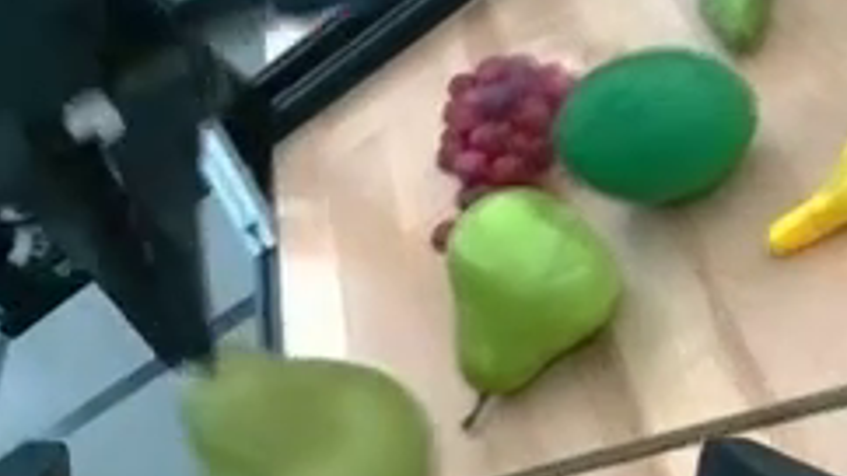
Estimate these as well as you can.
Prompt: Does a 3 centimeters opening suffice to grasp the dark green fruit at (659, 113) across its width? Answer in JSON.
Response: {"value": false}

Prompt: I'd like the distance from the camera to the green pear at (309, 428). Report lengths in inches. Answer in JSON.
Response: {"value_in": 13.0}

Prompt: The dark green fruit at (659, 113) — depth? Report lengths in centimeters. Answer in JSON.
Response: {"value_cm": 47.7}

